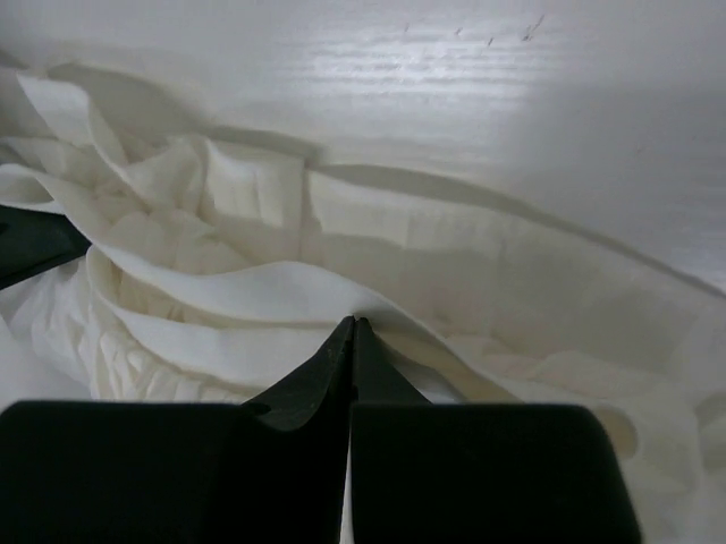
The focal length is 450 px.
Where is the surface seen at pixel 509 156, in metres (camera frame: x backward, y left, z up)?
(-0.132, -0.041, 0.033)

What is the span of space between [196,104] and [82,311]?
0.408 ft

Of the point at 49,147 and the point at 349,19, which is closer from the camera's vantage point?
the point at 349,19

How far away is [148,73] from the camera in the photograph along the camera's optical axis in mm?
178

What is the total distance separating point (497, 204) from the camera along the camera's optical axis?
13.9cm

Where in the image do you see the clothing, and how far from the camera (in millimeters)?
(454,261), 151 millimeters

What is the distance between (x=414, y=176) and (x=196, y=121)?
9.4 centimetres

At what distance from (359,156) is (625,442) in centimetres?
12.5

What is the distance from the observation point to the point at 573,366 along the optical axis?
14.2 centimetres

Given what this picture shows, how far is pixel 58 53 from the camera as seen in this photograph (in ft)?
0.641

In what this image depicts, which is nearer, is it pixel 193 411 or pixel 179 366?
pixel 193 411

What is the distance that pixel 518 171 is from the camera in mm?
133

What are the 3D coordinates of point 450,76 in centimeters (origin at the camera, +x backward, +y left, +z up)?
(-12.9, -2.3, 5.6)

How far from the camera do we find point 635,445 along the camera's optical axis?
13.4 cm

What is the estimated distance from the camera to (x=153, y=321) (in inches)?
7.48

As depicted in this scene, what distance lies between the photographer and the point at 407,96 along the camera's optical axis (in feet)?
0.450

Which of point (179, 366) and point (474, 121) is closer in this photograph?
point (474, 121)

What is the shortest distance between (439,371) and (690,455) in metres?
0.077
